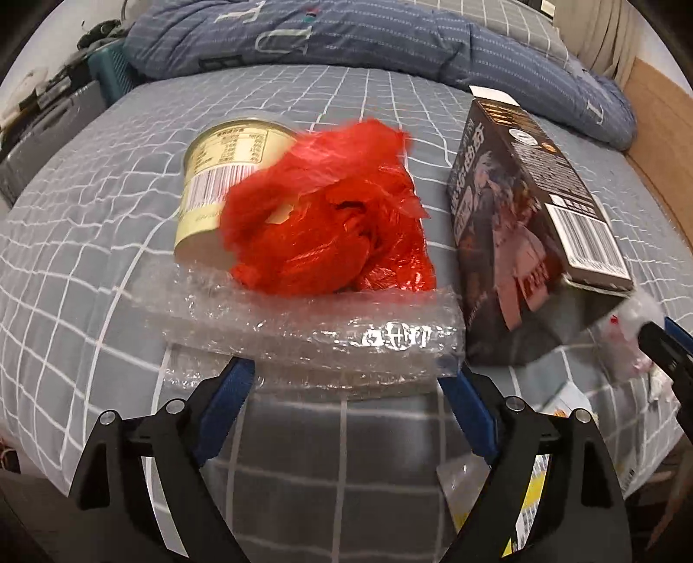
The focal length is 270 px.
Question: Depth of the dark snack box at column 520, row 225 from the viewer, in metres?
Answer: ~0.088 m.

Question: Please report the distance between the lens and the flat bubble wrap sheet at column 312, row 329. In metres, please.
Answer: ~0.095 m.

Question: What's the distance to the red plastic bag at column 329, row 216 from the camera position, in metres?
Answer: ~0.087 m.

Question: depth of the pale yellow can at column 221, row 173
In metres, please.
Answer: ~0.099 m.

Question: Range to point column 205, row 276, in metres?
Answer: ~0.105 m.

